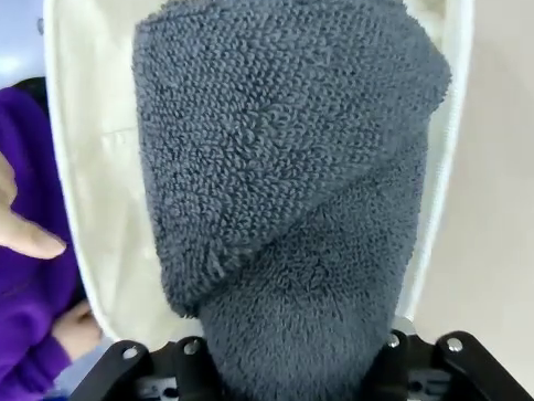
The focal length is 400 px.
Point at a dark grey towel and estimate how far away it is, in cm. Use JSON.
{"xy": [288, 92], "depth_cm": 8.1}
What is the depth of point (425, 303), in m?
0.310
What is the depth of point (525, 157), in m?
0.246
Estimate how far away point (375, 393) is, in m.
0.085
